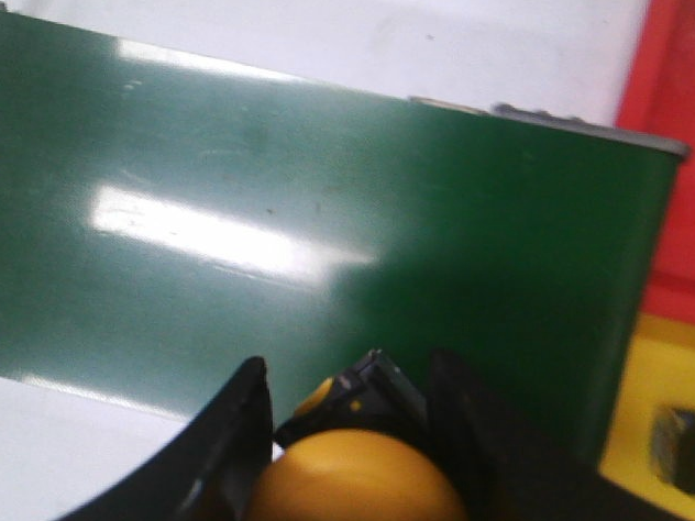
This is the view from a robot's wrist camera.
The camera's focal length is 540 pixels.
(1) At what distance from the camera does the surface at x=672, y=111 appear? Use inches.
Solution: Close to 11.0 in.
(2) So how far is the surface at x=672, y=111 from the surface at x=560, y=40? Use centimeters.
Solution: About 6.7 cm, straight-line.
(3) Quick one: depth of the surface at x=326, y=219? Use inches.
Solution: The camera is 8.5 in from the surface at x=326, y=219.
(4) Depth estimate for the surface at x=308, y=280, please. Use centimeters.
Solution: It's roughly 21.6 cm from the lens.
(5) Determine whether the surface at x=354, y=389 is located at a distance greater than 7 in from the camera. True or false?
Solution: false
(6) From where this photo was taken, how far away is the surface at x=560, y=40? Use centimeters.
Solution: Maybe 28.5 cm.
